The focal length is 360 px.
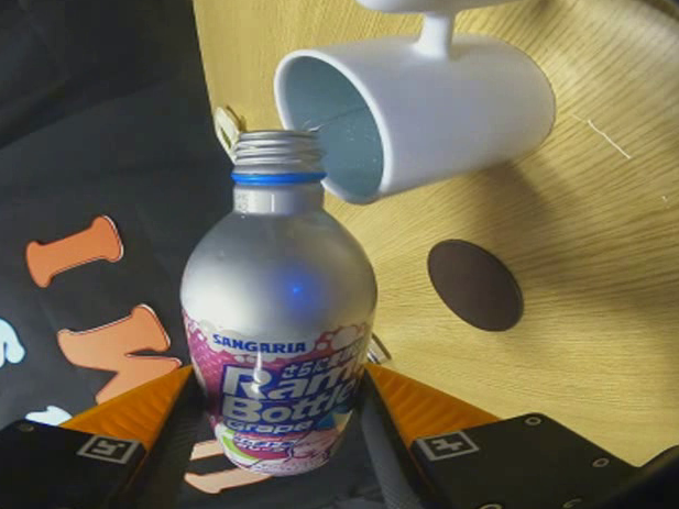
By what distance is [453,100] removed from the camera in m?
0.089

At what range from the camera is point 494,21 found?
0.103 metres

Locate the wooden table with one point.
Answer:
(655,275)

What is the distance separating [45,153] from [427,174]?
75.3 centimetres

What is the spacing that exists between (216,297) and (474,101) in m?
0.098

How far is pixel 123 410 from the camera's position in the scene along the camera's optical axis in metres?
0.087

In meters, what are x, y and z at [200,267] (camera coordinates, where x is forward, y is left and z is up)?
(0.095, 0.038, -0.004)

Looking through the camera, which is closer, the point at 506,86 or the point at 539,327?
the point at 506,86

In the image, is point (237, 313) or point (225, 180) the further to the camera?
point (225, 180)

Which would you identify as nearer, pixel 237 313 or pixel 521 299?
pixel 237 313

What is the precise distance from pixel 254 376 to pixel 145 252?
0.600m

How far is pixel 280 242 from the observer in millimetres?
94

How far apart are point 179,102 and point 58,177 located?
301 mm

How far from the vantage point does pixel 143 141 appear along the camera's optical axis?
1.923ft

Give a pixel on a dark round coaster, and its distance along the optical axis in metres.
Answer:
(475, 285), 0.212 metres

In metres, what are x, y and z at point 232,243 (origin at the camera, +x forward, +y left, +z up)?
(0.094, 0.029, 0.003)

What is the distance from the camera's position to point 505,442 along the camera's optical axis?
7.3 cm

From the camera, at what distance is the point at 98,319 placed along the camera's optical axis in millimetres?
560

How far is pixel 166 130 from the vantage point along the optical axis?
602 mm

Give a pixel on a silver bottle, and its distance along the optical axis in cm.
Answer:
(277,296), 9.0 cm

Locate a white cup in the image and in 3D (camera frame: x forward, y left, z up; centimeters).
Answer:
(424, 115), at (8.7, -2.4, 4.1)
